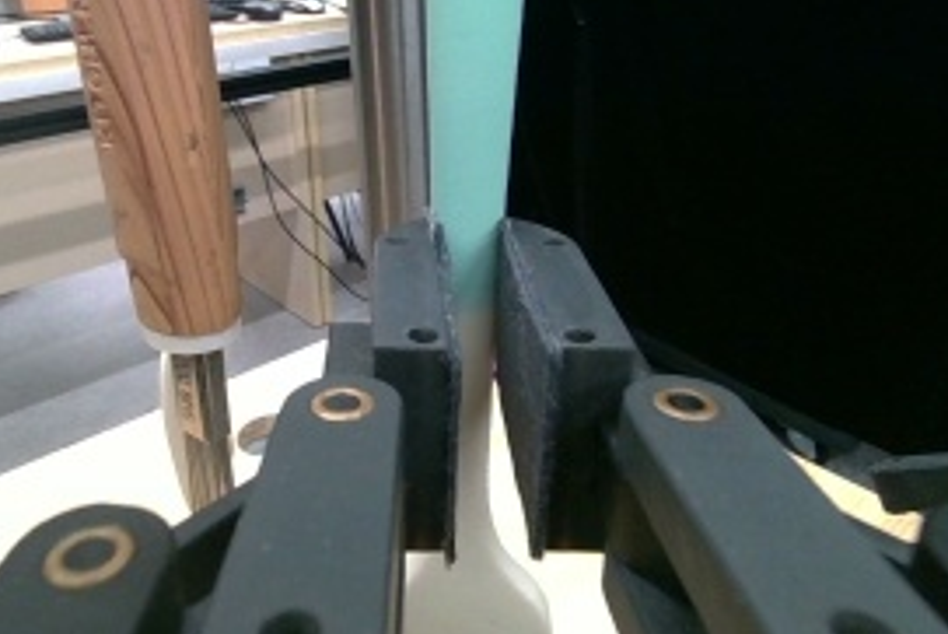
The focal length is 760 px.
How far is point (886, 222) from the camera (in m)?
1.026
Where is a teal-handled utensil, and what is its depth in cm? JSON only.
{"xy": [474, 33], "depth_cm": 9.4}
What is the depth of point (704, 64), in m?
1.185
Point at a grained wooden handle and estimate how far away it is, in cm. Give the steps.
Position in the image: (148, 85)
Endpoints: (86, 85), (211, 67)
Span in the image = √((211 − 86)² + (85 − 67)²) = 126 px
Physical span ≈ 1.8 cm
Distance from the camera = focal length × physical span ÷ span in the image = 760 × 1.8 ÷ 126 = 10.9 cm
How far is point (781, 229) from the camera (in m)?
1.150
